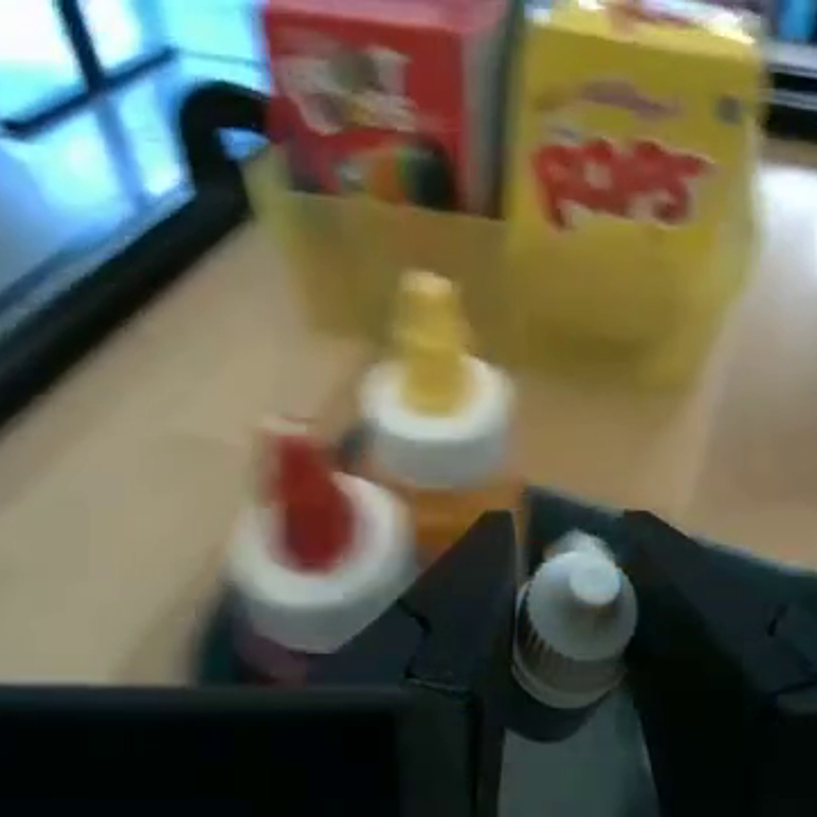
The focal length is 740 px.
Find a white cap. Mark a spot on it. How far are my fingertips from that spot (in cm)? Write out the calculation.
Where the fingertips would meet: pixel (562, 544), depth ≈ 11.0 cm
White cap: pixel (575, 622), depth ≈ 8.7 cm
Ahead = object depth - fingertip depth = 8.7 - 11.0 = -2.3 cm
Right of the fingertips ≈ -0.1 cm
Down from the fingertips ≈ 0.6 cm
Total distance = sqrt(ahead^2 + right^2 + down^2) = sqrt((-2.3)^2 + (-0.1)^2 + 0.6^2) = 2.4 cm
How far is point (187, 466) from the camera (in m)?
0.255
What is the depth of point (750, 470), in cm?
26.0
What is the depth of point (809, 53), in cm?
52.1
